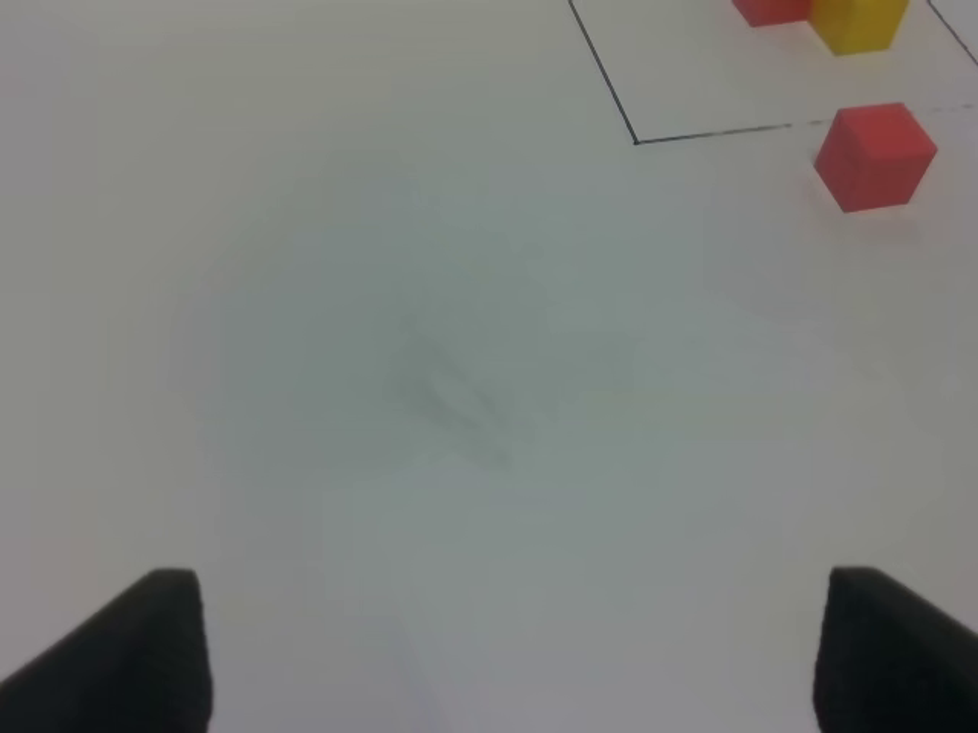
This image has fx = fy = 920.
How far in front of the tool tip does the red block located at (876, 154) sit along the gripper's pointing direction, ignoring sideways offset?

roughly 33.8 centimeters

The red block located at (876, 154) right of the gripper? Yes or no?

yes

